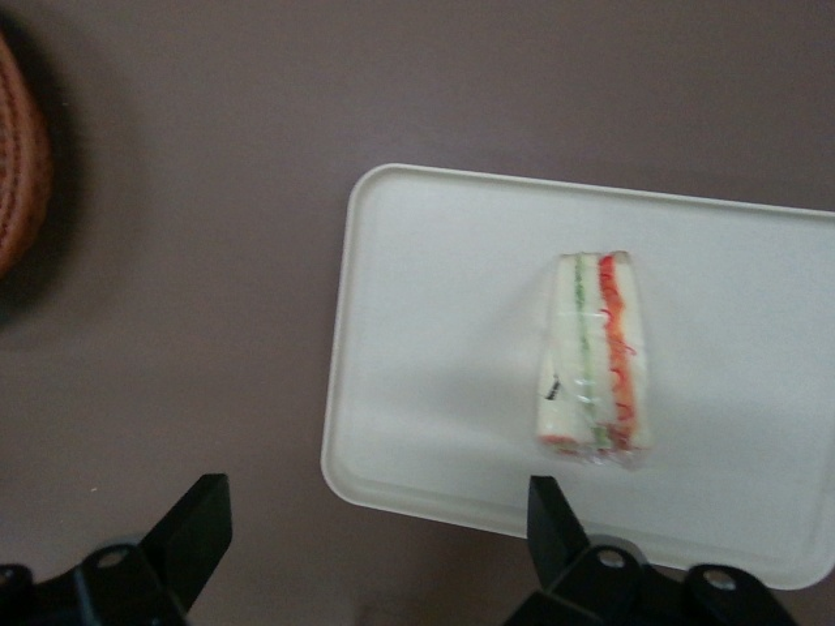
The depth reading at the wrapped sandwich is 34.2 centimeters.
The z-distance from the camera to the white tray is 38.5 centimeters.
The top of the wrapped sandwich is 3.8 centimeters above the table.
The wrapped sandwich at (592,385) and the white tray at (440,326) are 11.7 centimeters apart.
